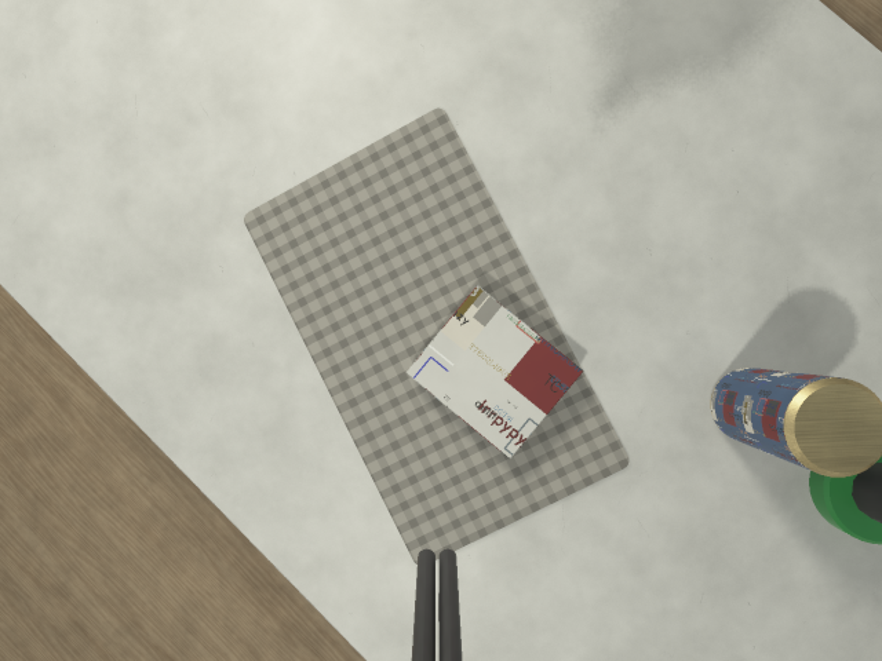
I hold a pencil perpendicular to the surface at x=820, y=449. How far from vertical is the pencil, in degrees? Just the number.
0

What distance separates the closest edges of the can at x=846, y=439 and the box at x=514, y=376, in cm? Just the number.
11.8

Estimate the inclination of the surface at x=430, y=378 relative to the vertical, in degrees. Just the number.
90

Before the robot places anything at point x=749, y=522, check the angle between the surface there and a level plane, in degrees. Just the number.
0

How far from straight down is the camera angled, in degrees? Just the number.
5

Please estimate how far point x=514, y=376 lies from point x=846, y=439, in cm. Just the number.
23.2

